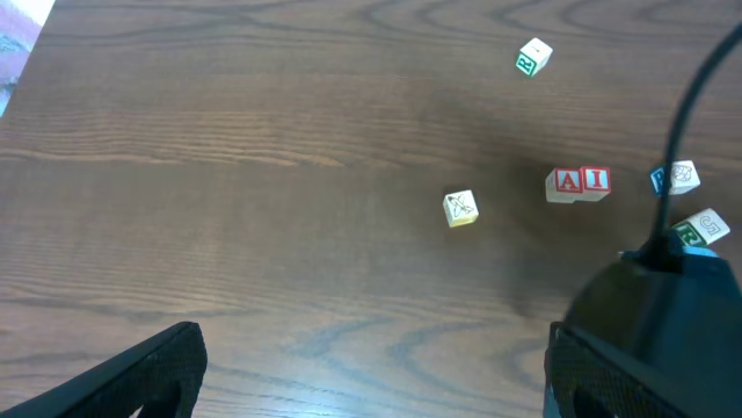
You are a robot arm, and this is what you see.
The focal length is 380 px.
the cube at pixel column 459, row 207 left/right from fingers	right: 9 cm
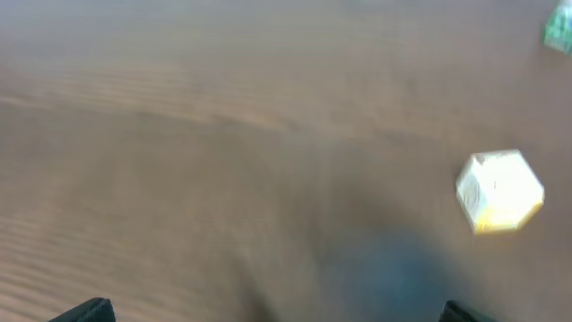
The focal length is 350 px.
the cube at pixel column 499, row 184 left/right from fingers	right: 13 cm
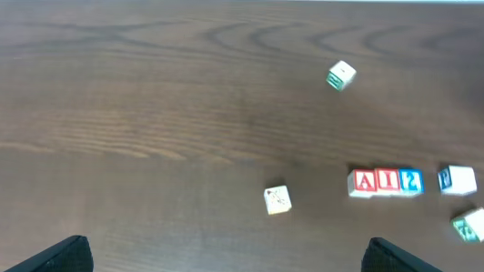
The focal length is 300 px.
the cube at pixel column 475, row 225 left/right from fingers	right: 32 cm
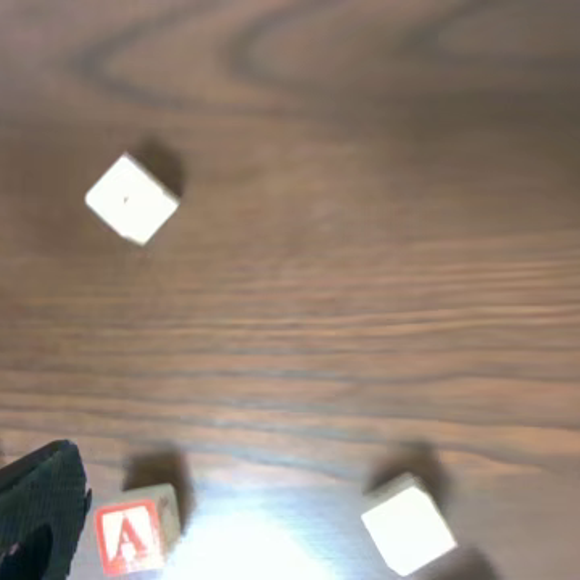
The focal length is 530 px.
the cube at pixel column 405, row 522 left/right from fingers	right: 4 cm
